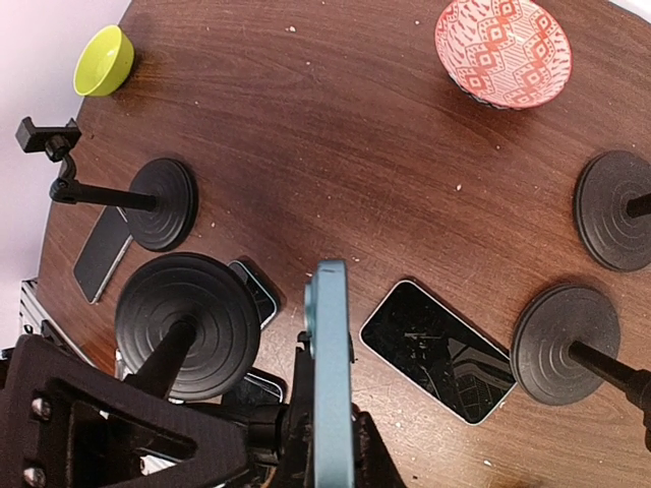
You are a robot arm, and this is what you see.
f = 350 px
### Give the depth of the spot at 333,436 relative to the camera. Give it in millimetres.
66

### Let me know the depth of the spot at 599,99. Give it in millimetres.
246

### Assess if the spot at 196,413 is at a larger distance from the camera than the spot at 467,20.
No

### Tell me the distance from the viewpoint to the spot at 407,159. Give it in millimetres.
302

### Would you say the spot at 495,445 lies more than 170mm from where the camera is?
Yes

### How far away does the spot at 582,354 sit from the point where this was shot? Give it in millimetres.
211

